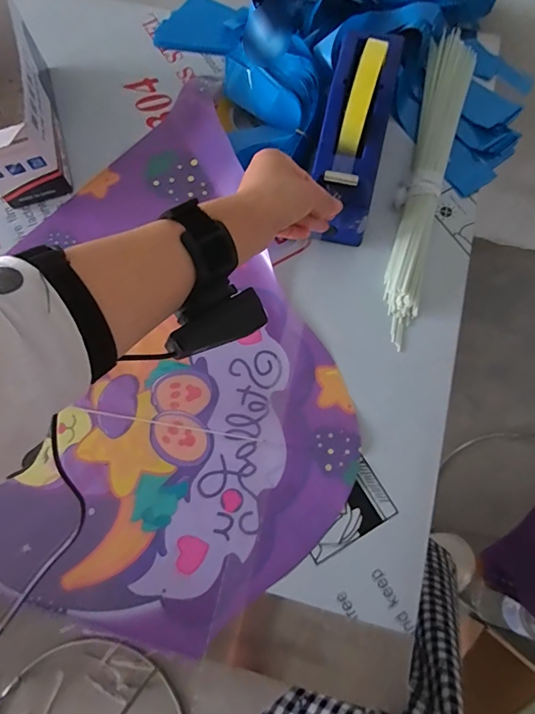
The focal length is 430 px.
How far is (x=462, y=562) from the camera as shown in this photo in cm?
77.4

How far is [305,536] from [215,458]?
0.11m

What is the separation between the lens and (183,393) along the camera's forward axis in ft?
1.44

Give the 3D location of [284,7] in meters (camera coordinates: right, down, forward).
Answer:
(0.022, -0.450, 0.556)

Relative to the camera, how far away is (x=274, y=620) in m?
0.38

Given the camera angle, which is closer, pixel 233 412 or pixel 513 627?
pixel 233 412

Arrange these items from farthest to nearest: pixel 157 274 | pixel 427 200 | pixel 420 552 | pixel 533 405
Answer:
pixel 533 405 > pixel 427 200 > pixel 420 552 > pixel 157 274

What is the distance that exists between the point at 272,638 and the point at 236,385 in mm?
230

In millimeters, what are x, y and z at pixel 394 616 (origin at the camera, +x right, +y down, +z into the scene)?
(111, 227, 377)

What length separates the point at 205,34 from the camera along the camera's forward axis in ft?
1.93

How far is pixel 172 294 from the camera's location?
0.27 metres

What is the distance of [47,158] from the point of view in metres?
0.47

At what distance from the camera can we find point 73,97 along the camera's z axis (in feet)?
1.88

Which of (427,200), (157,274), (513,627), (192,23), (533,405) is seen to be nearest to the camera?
(157,274)

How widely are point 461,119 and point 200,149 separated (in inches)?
12.57

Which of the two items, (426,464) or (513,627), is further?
(513,627)

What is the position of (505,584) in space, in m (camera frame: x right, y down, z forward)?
(0.306, 0.293, 0.555)

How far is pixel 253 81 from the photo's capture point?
1.668ft

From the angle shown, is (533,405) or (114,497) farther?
(533,405)

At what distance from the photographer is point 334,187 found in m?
0.41

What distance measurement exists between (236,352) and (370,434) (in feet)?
0.53

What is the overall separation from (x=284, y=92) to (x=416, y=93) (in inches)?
7.05

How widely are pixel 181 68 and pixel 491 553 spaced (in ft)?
2.53
